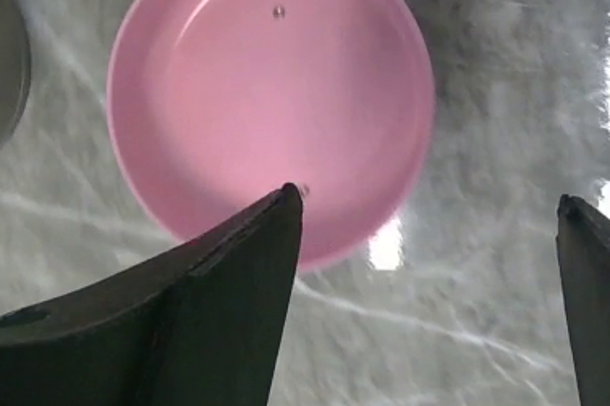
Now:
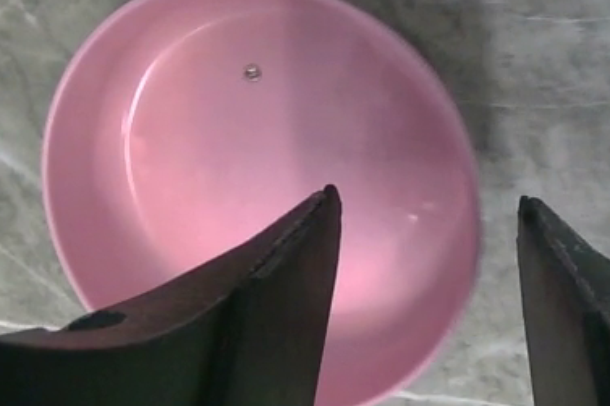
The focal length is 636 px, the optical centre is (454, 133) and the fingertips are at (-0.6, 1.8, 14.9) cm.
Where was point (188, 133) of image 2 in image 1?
[220, 54]
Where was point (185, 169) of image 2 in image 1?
[212, 82]
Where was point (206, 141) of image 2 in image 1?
[232, 62]
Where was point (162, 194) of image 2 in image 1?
[190, 101]
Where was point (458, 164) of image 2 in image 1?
[423, 104]
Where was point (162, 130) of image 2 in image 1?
[201, 50]
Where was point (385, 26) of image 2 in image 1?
out of view
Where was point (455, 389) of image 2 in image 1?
[396, 306]
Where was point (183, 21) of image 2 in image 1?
out of view
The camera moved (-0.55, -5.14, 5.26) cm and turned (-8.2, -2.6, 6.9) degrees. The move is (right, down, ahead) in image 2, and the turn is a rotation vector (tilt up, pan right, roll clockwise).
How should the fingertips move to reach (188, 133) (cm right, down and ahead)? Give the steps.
In image 1: (220, 54)
Lens distortion: small
With the camera's turn undone = (220, 54) rotated by (8.2, 2.6, -6.9) degrees = (233, -11)
Disparity in y = -11 - 133 = -144 px
Pixels from centre = -11 - 133 = -144 px
Depth = (focal length · move down - pixels from centre · move ahead) / disparity = (636 · (-5.14) - (-144) · 5.26) / (-144) = (-3269.04 - (-757.44)) / (-144) = -2511.6 / (-144) = 17.4 cm
Right of the camera = (x - centre x) · depth / focal length = (188 - 454) · 17.4 / 636 = -7.3 cm
Down from the camera = (y - centre y) · depth / focal length = (133 - 133) · 17.4 / 636 = 0.0 cm
Offset = (right, down, depth) - fingertips = (-7.3, 0.0, 17.4) - (-0.6, 1.8, 14.9) = (-6.7, -1.8, 2.5) cm
Between the fingers? no
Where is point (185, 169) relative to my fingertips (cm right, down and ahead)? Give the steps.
In image 1: (212, 82)
Lens distortion: small
With the camera's turn undone = (212, 82) rotated by (8.2, 2.6, -6.9) degrees = (231, 19)
Disparity in y = 19 - 169 = -150 px
Pixels from centre = 19 - 133 = -114 px
Depth = (focal length · move down - pixels from centre · move ahead) / disparity = (636 · (-5.14) - (-114) · 5.26) / (-150) = (-3269.04 - (-599.64)) / (-150) = -2669.4 / (-150) = 17.8 cm
Right of the camera = (x - centre x) · depth / focal length = (185 - 454) · 17.8 / 636 = -7.5 cm
Down from the camera = (y - centre y) · depth / focal length = (169 - 133) · 17.8 / 636 = 1.0 cm
Offset = (right, down, depth) - fingertips = (-7.5, 1.0, 17.8) - (-0.6, 1.8, 14.9) = (-6.9, -0.8, 2.9) cm
Between the fingers? no
